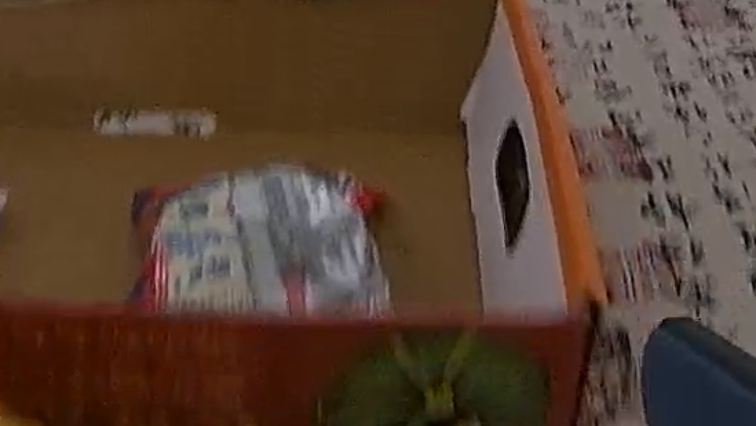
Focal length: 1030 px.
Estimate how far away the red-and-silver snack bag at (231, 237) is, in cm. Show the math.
True size ≈ 7.5 cm
Edges: (149, 236), (374, 241)
Size in the image = √((374 − 149)² + (241 − 236)²) = 225 px
Distance = focal length × true size ÷ size in the image = 1030 × 7.5 ÷ 225 = 34.3 cm
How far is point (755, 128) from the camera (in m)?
0.458
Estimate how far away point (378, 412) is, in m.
0.251
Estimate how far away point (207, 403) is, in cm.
25.4
